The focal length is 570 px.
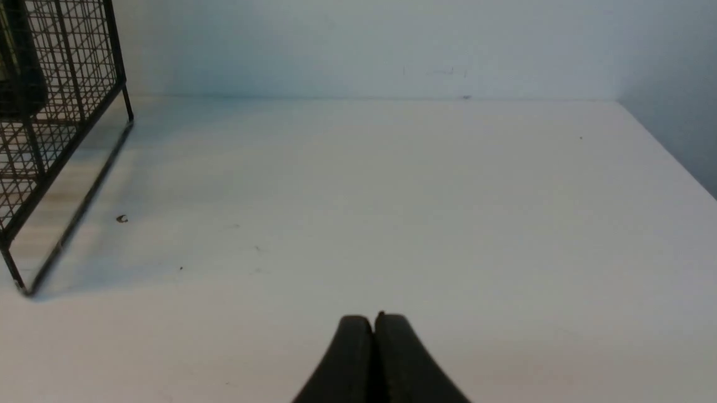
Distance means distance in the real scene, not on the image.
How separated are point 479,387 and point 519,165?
0.30m

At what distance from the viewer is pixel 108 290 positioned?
0.42 metres

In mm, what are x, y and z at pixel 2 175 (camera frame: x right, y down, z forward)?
(-304, -22, 478)

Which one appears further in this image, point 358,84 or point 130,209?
point 358,84

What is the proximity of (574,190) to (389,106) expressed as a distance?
253 millimetres

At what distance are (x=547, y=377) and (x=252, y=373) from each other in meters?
0.19

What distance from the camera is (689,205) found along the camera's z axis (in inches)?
21.49

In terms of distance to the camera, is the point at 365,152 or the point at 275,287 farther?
the point at 365,152

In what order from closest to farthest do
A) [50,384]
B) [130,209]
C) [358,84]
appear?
[50,384] → [130,209] → [358,84]

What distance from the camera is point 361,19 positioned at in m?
0.66

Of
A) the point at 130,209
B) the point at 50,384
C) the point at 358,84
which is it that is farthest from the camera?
the point at 358,84

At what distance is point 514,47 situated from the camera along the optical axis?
688 mm

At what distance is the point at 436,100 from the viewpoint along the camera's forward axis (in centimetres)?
72.6

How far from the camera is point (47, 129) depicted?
566mm

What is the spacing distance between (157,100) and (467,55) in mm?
385

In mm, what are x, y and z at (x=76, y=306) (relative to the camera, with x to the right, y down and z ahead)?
(-201, 75, 401)

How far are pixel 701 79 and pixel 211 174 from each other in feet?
1.99

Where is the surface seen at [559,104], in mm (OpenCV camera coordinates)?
(254, -123, 728)

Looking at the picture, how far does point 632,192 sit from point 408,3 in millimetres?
315

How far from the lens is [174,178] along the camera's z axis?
55.0 centimetres

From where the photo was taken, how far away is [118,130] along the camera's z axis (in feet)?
2.03

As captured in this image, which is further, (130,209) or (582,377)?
(130,209)

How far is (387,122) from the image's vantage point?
2.205 feet
